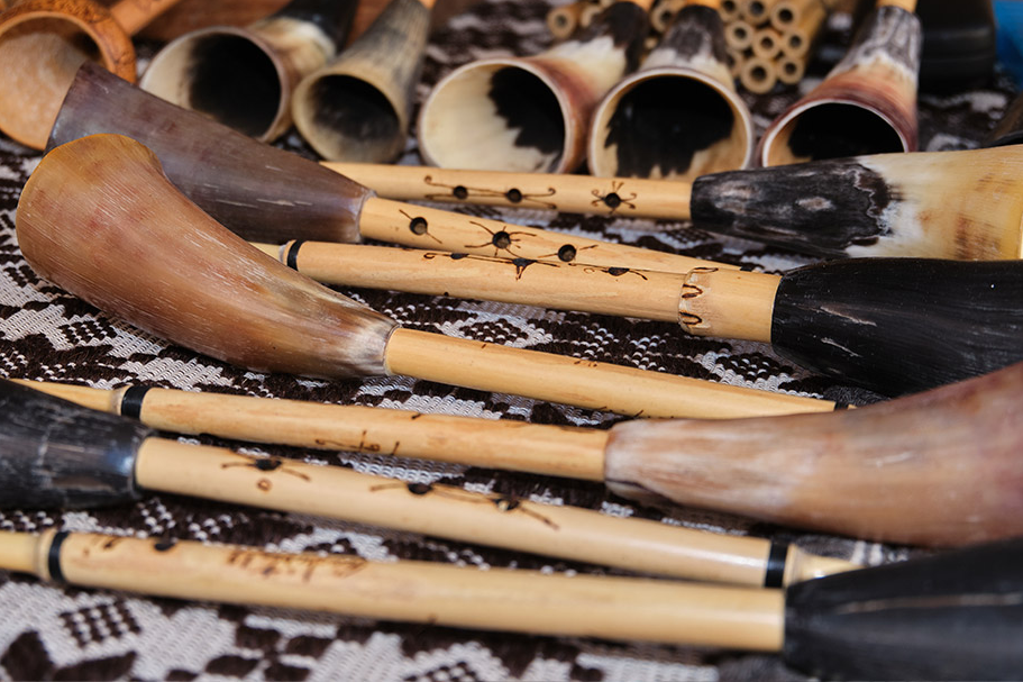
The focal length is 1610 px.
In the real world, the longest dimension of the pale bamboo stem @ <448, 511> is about 18 cm.
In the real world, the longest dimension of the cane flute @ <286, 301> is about 28 cm.
